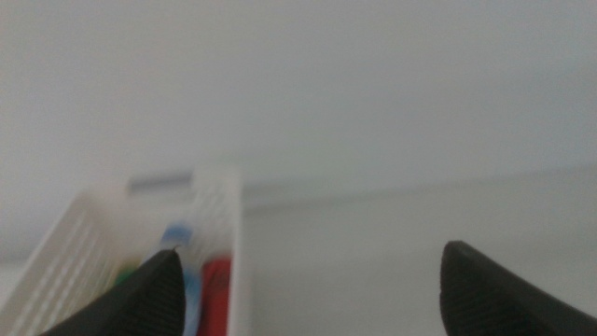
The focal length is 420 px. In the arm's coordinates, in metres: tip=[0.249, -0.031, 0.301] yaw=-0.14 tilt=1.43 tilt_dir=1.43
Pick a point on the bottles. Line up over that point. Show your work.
Bottles: pixel (191, 274)
Where the gripper would land: below the image
Error right in the image ≈ -0.140 m
Error up in the image ≈ 0.260 m
Image right, in the arm's axes = (cos(yaw), sin(yaw)) = (cos(-0.14), sin(-0.14)) = (0.990, -0.140)
Image up, in the arm's axes = (-sin(yaw), cos(yaw)) = (0.140, 0.990)
Move = error right × image right + error up × image up = -0.140 × (0.990, -0.140) + 0.260 × (0.140, 0.990) = (-0.102, 0.277) m
Target = tip + move = (0.249, -0.031) + (-0.102, 0.277) = (0.147, 0.246) m
Distance to move = √((-0.102)² + 0.277²) = 0.295 m
Lined up before the move (within 0.02 m)? 0.295 ≥ 0.02, so no
